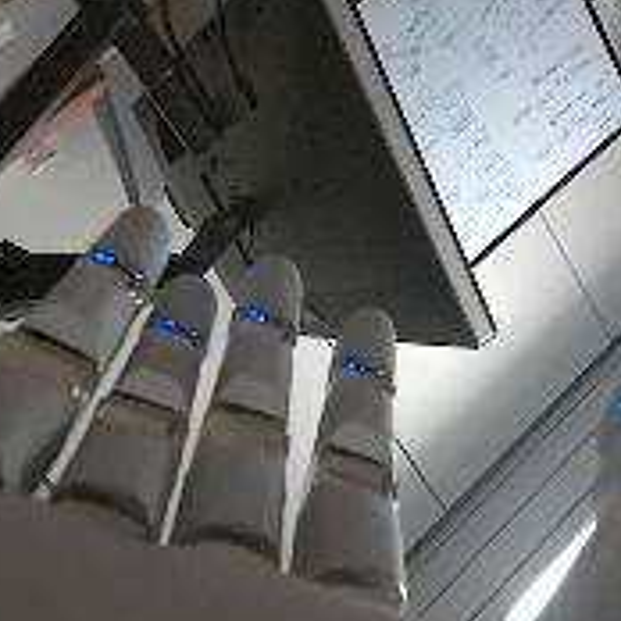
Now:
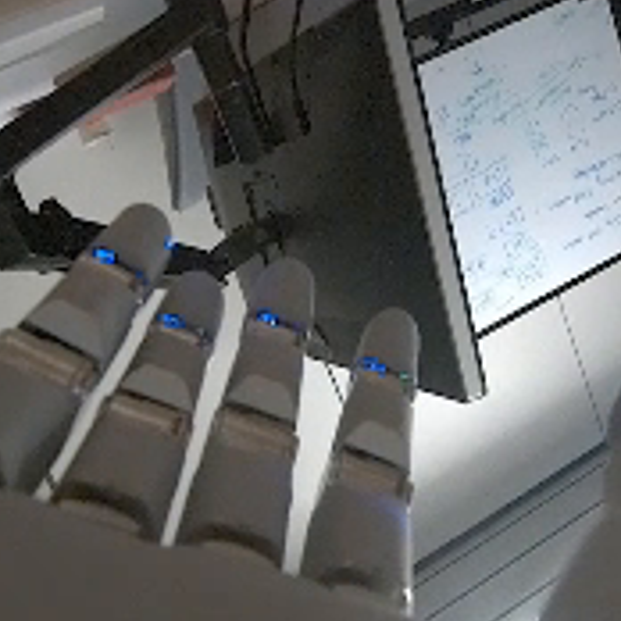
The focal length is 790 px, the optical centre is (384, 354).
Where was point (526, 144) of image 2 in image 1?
[477, 62]
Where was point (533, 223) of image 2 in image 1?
[500, 140]
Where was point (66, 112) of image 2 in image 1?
out of view
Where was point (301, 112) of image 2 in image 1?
[244, 85]
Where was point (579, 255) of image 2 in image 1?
[553, 162]
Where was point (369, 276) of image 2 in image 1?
[349, 234]
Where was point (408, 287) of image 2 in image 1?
[392, 234]
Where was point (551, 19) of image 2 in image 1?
out of view
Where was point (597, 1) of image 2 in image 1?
out of view
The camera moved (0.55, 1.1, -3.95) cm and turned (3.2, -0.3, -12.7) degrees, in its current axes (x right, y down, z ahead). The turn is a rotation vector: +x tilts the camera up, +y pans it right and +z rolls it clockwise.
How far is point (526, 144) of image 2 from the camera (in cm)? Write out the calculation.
Same point in image 1: (477, 62)
Lens distortion: small, but non-square pixels can throw off triangulation
Depth by eye ≈ 244.4 cm
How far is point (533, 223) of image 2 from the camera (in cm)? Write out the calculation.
Same point in image 1: (500, 140)
Lens distortion: small, but non-square pixels can throw off triangulation
Depth by eye ≈ 248.3 cm
